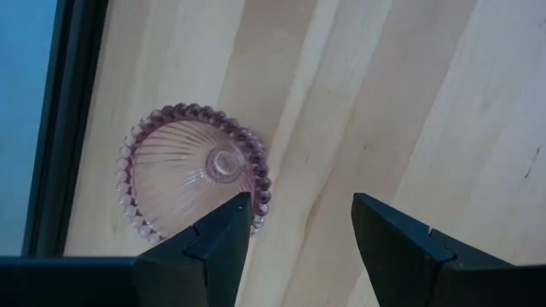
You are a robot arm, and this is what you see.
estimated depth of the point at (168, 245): 0.06 meters.
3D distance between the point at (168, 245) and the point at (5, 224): 0.26 meters.
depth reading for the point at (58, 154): 0.21 meters.
